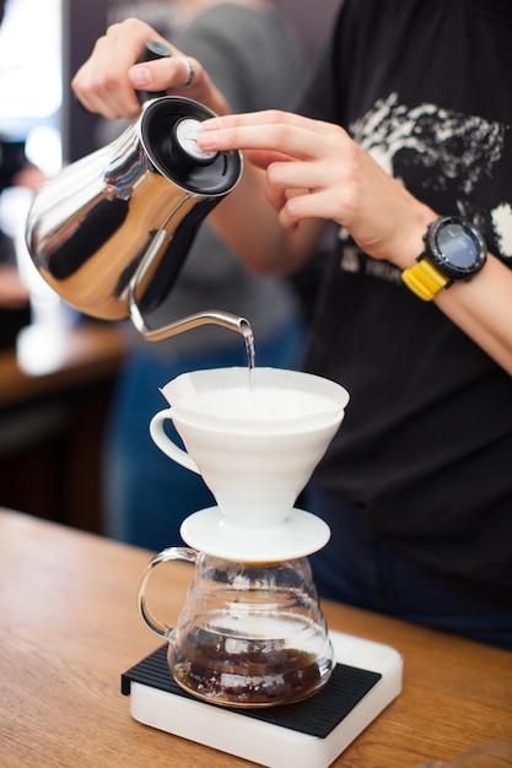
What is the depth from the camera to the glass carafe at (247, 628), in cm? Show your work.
Edges: (142, 619), (325, 619)
Real size parallel to the image plane ≈ 15.3 cm
Apparent size = 325 - 142 = 183 px
Focal length ≈ 960 px
Distance = focal length · real size / apparent size = 960 · 15.3 / 183 = 80.3 cm
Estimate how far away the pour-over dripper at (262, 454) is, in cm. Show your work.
Edges: (150, 421), (342, 421)
Real size parallel to the image plane ≈ 15.3 cm
Apparent size = 342 - 150 = 192 px
Distance = focal length · real size / apparent size = 960 · 15.3 / 192 = 76.5 cm
